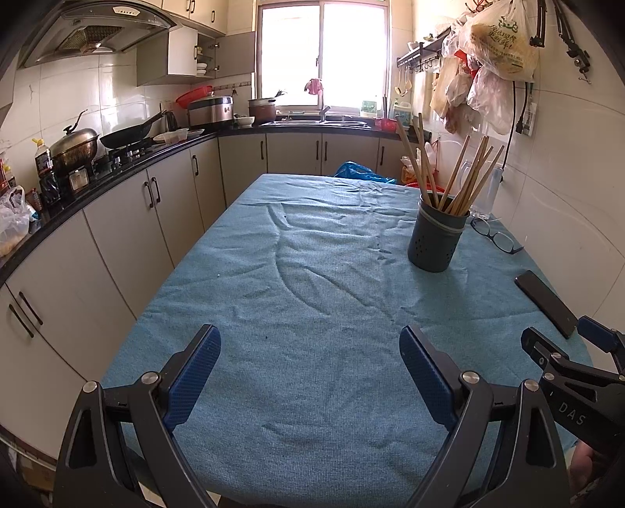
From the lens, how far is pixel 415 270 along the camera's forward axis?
341 mm

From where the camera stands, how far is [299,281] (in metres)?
0.314

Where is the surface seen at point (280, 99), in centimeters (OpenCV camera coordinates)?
(-26.8, -141.1, 176.1)

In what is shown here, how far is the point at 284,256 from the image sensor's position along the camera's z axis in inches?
14.06

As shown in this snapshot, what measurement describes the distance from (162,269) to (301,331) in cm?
109.6

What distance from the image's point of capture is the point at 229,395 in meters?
0.182

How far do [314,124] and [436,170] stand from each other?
2.717ft

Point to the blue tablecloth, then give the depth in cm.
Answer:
(305, 297), 29.1 cm

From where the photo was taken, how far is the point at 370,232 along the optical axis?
1.384 ft

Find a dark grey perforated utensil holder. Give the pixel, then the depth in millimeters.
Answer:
(436, 238), 306 millimeters

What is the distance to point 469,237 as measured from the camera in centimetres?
43.3

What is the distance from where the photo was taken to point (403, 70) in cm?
135.5

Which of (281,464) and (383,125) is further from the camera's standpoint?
(383,125)

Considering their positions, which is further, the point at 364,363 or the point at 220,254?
the point at 220,254

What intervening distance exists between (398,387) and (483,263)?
0.309 meters

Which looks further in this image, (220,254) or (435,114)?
(435,114)

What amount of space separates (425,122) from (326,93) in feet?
2.934

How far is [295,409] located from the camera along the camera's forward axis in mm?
176

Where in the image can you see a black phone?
(547, 303)

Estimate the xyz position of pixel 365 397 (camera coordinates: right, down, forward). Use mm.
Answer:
(49, 123, 187)
